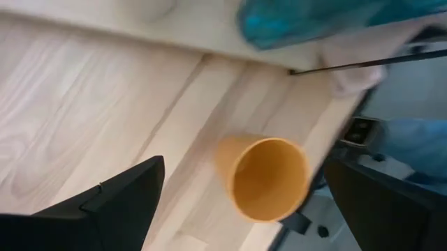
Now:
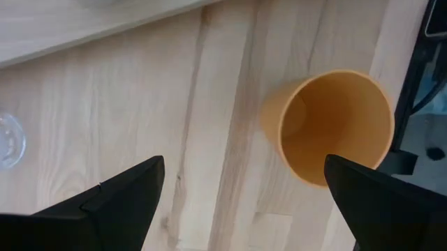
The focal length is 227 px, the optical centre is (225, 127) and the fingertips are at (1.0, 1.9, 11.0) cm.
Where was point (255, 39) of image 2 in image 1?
[234, 90]
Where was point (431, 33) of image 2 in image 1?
[344, 140]
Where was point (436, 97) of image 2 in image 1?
[327, 186]
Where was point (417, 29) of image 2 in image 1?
[337, 133]
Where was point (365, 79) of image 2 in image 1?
[298, 153]
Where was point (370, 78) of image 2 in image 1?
[301, 153]
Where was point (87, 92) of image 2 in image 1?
[78, 67]
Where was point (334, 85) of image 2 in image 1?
[278, 149]
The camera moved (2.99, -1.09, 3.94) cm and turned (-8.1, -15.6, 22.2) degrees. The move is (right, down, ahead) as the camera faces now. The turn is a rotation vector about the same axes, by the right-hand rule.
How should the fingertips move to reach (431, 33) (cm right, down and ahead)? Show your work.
In image 1: (344, 140)
Lens distortion: small
Without the rotation = (344, 140) rotated by (8.1, 15.6, -22.2) degrees = (428, 37)
Disparity in y = 37 - 33 = 4 px, too small to triangulate
Depth by eye ≈ 23.1 cm
Right of the camera ≈ 21.2 cm
Down from the camera ≈ -9.7 cm
Offset = (right, down, depth) - fingertips = (21.2, -9.7, 23.1) - (1.0, 1.9, 11.0) = (20.2, -11.6, 12.1) cm
Is that point where the fingertips would close? no
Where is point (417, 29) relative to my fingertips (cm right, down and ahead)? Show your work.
In image 1: (337, 133)
Lens distortion: small
Without the rotation = (337, 133) rotated by (8.1, 15.6, -22.2) degrees = (416, 33)
Disparity in y = 33 - 29 = 4 px, too small to triangulate
Depth by eye ≈ 24.0 cm
Right of the camera ≈ 20.6 cm
Down from the camera ≈ -10.6 cm
Offset = (right, down, depth) - fingertips = (20.6, -10.6, 24.0) - (1.0, 1.9, 11.0) = (19.6, -12.5, 13.0) cm
Is that point where the fingertips would close? no
